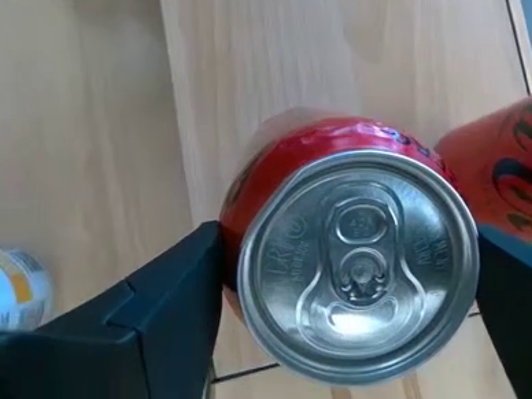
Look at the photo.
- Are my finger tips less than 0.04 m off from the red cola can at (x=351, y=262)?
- Yes.
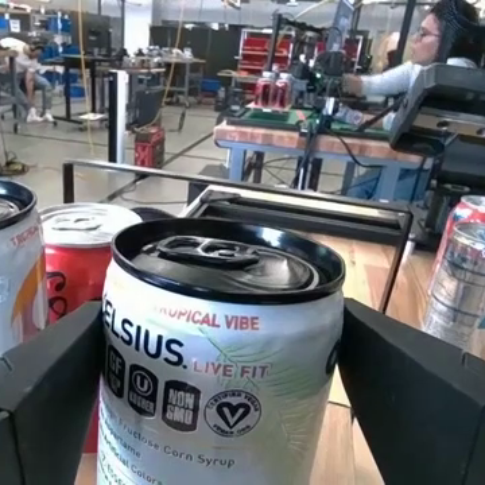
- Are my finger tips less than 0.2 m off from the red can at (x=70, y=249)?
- Yes.
